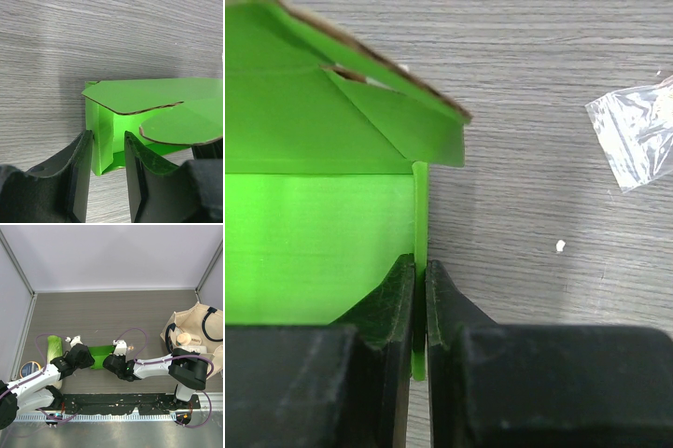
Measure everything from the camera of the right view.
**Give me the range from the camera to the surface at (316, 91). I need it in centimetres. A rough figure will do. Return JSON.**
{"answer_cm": 8}

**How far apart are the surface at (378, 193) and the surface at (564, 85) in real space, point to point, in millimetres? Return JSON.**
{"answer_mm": 95}

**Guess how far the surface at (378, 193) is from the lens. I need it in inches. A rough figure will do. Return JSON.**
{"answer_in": 7}

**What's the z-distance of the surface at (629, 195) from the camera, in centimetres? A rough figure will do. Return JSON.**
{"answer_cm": 16}

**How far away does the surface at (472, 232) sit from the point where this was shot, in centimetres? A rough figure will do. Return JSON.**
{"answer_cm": 16}

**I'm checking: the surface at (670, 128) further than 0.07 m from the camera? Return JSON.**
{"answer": true}

